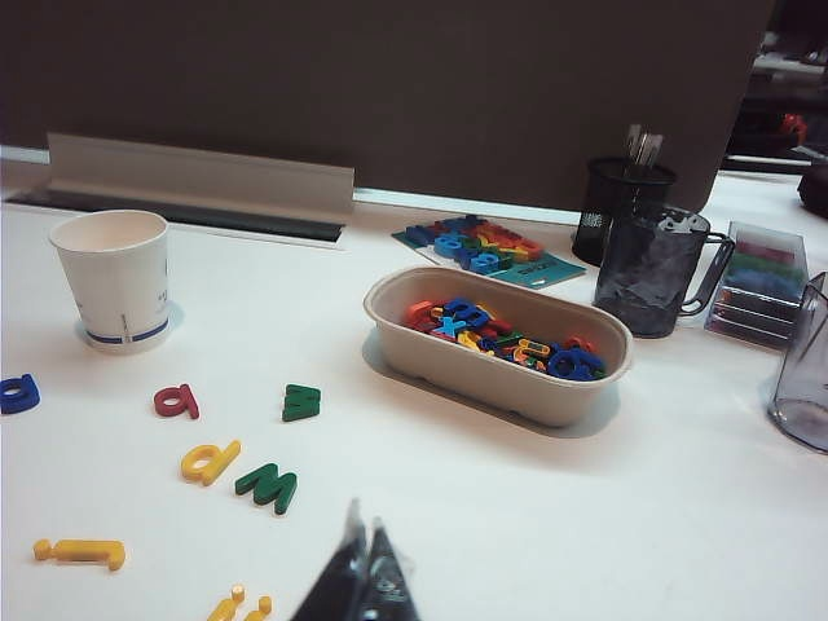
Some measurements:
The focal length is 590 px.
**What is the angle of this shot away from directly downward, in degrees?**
61

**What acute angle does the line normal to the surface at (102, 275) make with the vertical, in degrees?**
81

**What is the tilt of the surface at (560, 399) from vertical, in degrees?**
20

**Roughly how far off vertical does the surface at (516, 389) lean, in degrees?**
16

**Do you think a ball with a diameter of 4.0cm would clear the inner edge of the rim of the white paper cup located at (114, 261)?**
Yep.

